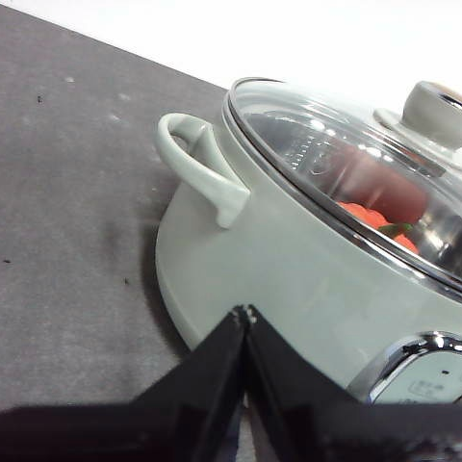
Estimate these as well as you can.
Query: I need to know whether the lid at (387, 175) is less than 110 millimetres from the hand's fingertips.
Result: nope
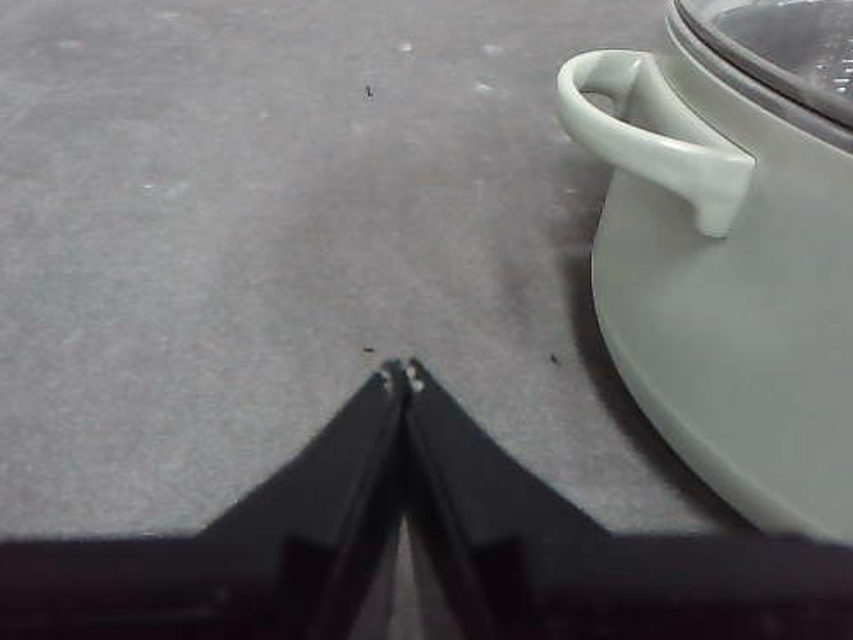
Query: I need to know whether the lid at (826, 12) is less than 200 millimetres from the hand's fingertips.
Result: nope
